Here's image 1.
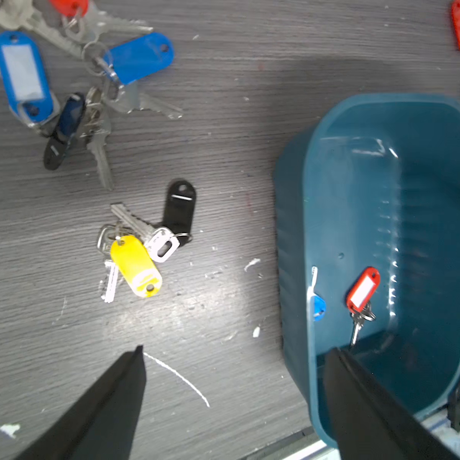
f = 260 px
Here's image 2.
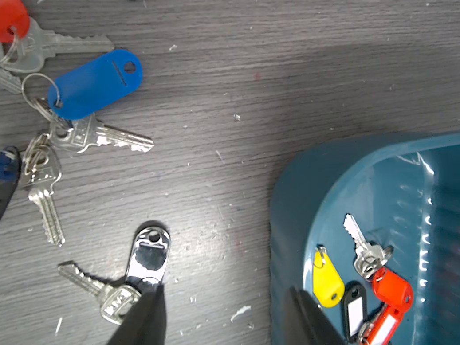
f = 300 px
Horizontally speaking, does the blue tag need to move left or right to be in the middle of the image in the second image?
right
